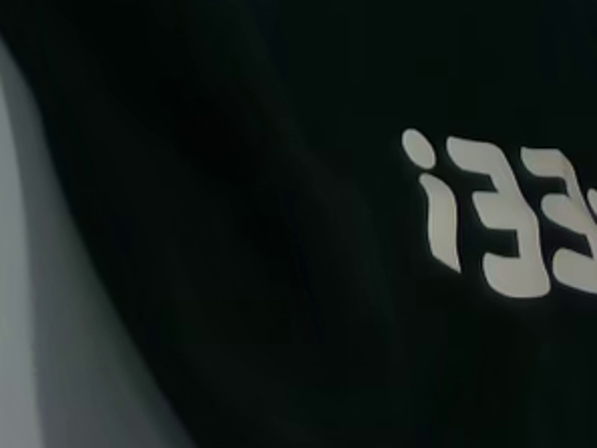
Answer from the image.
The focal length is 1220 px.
Going by depth from the camera, is the point at [509, 73] the nearer one relative to the point at [155, 260]? Answer yes or no. -> No.
From this vantage point, how far off is the point at [161, 105] in cm? Reply in plain English. -> The point at [161, 105] lies at roughly 27.9 centimetres from the camera.
Does the point at [314, 354] sit beyond the 10 centimetres mark from the camera? Answer yes or no. -> Yes.
how much further back is the point at [585, 23] compared to the point at [123, 161]
[cm] Reply in plain English. -> The depth offset of the point at [585, 23] relative to the point at [123, 161] is 22.0 centimetres.
Is the separation between the point at [541, 316] and the camera under 15 centimetres? Answer yes or no. -> No.
